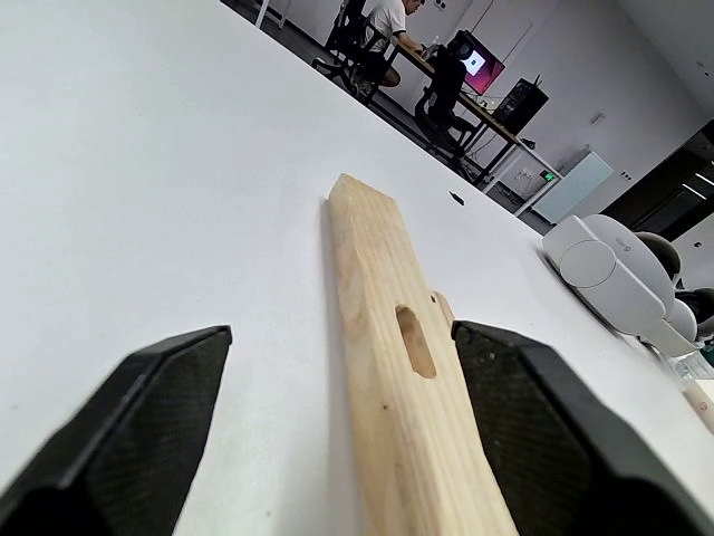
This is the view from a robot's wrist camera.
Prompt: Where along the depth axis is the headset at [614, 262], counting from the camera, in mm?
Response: About 397 mm

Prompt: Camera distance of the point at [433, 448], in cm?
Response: About 11.2 cm

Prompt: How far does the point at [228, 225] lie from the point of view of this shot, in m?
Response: About 0.159 m

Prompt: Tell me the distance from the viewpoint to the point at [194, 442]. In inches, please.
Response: About 3.2 in

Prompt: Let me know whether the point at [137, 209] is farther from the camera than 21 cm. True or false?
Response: False

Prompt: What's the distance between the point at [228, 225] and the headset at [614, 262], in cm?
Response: About 43.7 cm

